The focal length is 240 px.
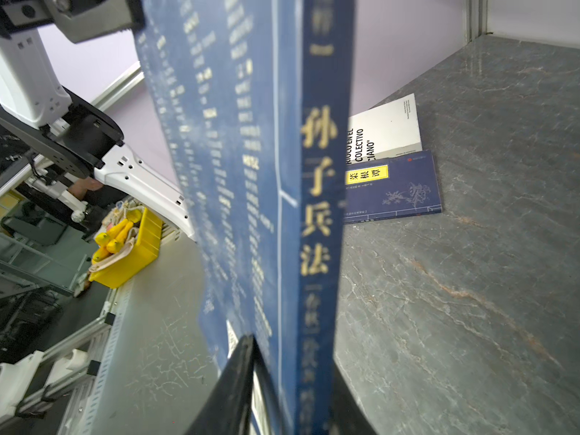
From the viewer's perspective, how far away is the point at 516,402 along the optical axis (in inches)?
10.48

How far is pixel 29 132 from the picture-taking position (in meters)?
0.305

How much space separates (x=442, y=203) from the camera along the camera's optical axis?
42.7 centimetres

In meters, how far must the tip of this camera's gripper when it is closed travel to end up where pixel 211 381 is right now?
0.431

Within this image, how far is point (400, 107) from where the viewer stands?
1.814 ft

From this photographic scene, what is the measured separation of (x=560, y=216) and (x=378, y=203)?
0.233 metres

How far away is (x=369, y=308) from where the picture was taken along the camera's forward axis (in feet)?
1.262

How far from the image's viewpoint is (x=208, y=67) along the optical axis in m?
0.067

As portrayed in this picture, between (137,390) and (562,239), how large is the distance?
752 mm

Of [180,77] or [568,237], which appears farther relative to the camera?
[568,237]

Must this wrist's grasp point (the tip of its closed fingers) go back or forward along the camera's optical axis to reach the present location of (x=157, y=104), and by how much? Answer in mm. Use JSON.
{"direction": "forward", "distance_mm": 37}

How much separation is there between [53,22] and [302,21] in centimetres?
19.9

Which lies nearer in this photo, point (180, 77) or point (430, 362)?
point (180, 77)

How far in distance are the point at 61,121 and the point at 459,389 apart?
0.603 metres

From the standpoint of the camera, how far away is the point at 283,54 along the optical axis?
3.8 centimetres

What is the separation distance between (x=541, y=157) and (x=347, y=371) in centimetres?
42.5

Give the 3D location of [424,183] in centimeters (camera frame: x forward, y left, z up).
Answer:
(45.2, -24.2, 5.9)

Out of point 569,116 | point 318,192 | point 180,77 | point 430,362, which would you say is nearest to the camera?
point 318,192

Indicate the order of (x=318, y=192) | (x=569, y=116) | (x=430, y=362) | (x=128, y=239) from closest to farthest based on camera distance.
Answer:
(x=318, y=192), (x=430, y=362), (x=569, y=116), (x=128, y=239)

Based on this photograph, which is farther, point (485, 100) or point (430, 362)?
point (485, 100)

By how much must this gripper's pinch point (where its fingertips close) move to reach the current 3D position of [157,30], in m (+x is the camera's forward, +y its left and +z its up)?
(0.001, 0.050, 0.120)

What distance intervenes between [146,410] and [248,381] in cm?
55.7

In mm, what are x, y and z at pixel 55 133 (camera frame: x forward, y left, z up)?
(326, 331, 111)

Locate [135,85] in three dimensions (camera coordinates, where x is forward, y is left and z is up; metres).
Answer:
(0.541, 0.358, 0.287)

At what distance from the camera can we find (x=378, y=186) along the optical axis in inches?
19.45

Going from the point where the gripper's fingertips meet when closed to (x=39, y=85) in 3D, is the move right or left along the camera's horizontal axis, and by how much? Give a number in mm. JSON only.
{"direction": "left", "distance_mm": 286}

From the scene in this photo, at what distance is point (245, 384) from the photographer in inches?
2.91
